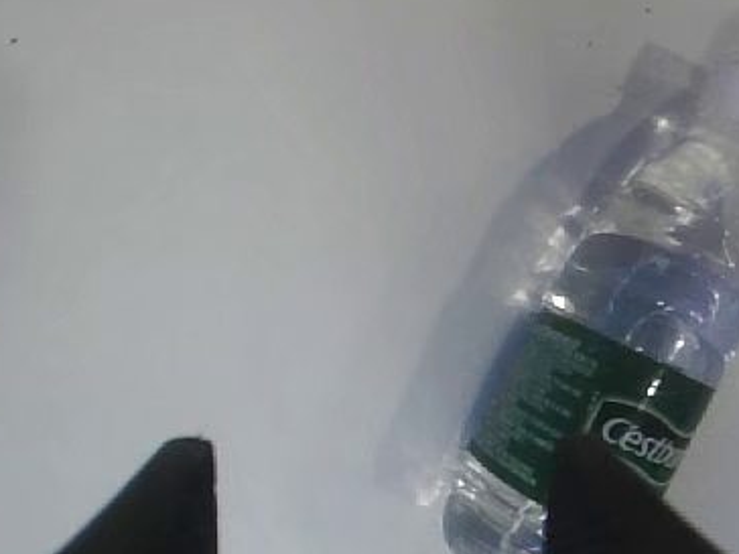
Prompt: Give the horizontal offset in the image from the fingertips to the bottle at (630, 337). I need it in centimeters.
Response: I'd say 8 centimetres right.

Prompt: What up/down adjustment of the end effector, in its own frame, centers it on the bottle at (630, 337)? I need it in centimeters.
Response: Move the gripper 6 centimetres down.

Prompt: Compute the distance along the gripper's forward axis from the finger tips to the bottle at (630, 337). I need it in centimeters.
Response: Still 17 centimetres.

